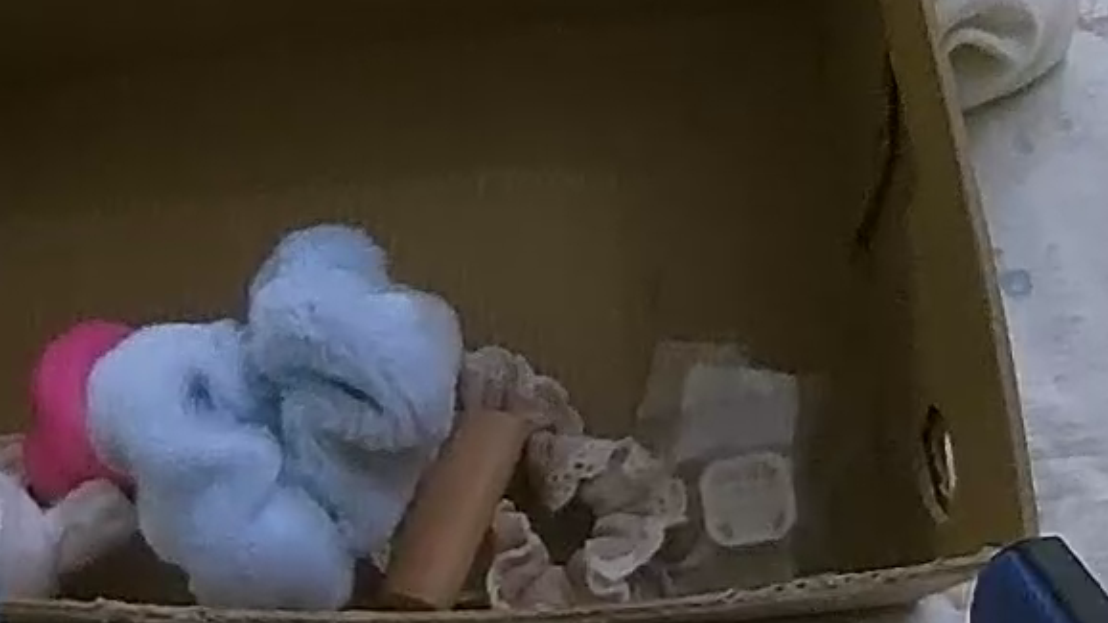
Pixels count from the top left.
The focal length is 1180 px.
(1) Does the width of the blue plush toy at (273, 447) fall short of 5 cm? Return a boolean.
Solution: false
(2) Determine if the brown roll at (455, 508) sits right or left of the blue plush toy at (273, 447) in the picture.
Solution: right
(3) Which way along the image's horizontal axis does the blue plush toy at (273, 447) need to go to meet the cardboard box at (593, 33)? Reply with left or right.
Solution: right
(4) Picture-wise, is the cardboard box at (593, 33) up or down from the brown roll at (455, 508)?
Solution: up
